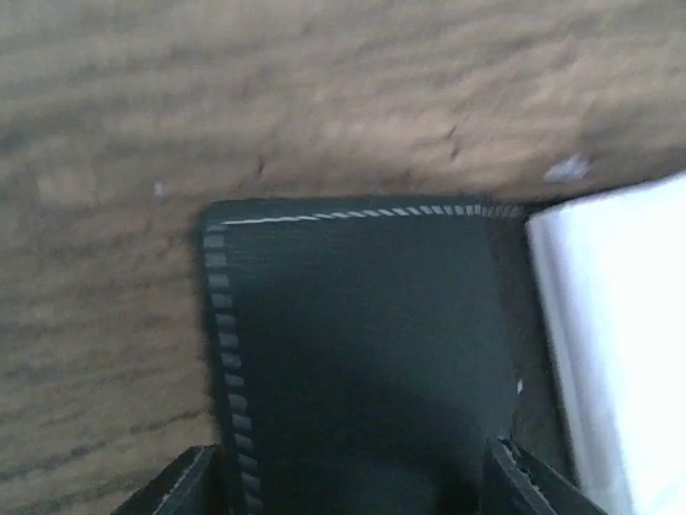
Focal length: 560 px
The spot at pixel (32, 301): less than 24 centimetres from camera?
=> Yes.
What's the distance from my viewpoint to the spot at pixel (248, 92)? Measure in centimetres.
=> 12.6 centimetres.
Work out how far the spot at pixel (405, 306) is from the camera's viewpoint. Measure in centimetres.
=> 9.7 centimetres.
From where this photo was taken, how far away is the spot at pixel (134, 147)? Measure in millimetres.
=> 121 millimetres.
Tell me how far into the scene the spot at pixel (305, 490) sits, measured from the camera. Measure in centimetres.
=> 8.6 centimetres.
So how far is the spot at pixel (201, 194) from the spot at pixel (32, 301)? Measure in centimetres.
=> 4.1 centimetres.
